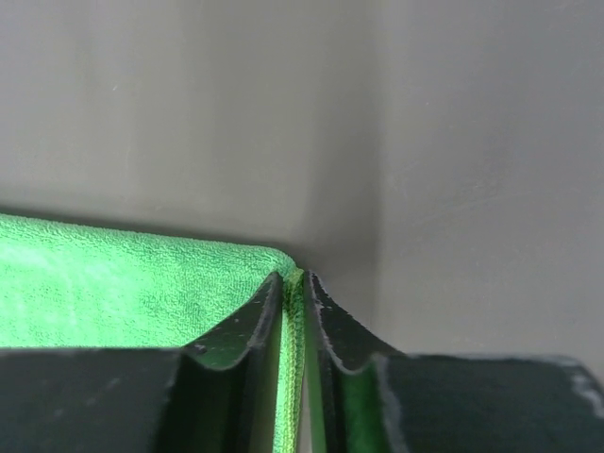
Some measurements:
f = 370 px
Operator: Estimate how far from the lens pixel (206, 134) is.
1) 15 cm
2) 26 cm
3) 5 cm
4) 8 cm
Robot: 1) 15 cm
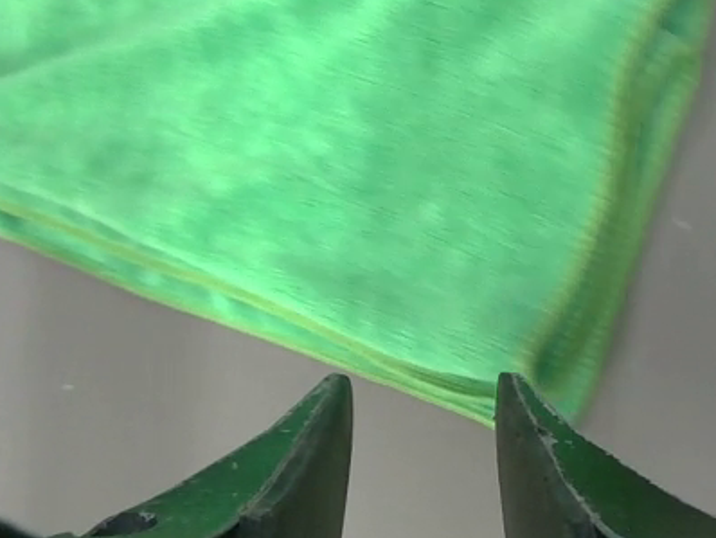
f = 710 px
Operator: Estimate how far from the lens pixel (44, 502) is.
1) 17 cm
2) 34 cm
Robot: 2) 34 cm
